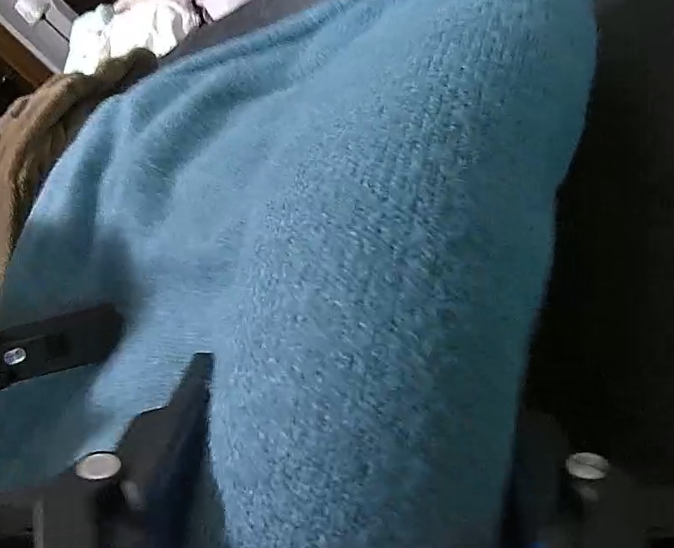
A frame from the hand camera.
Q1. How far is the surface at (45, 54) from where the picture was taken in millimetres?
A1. 3269

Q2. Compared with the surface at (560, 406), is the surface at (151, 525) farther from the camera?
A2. No

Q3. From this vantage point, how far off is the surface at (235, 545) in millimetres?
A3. 76

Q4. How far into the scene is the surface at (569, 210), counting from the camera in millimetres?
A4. 130

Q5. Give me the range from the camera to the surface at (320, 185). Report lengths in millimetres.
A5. 95

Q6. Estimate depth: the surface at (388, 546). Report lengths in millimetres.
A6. 72

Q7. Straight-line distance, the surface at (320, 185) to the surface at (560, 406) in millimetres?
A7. 71

